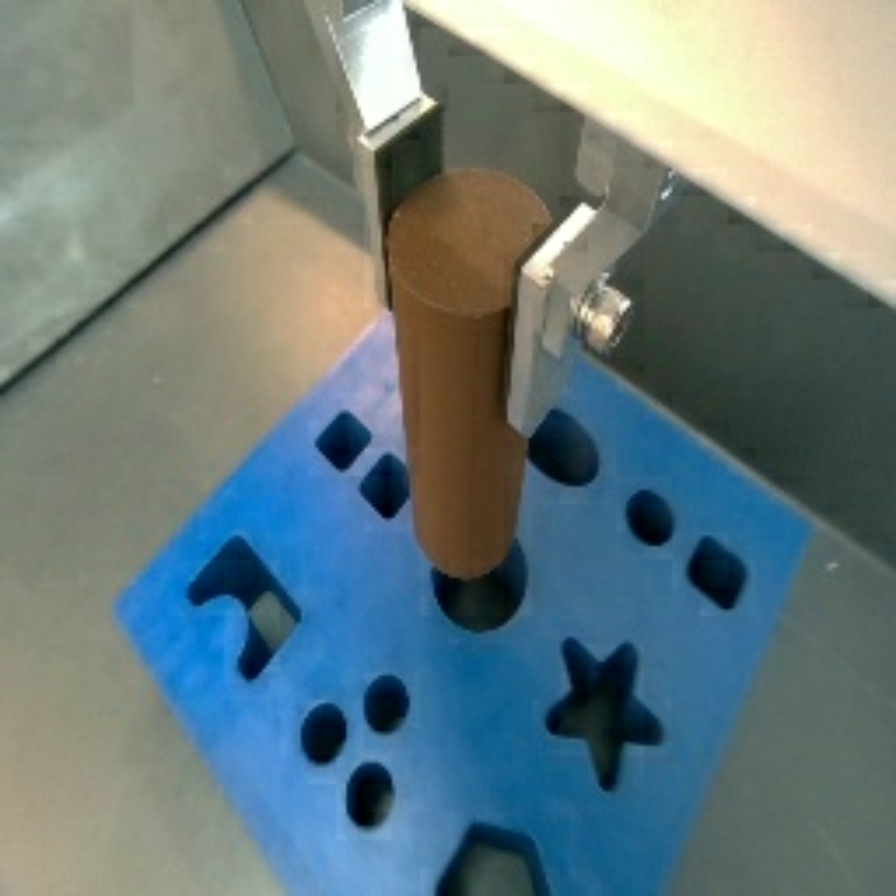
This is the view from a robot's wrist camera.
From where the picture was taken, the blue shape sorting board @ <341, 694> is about 22 cm away.
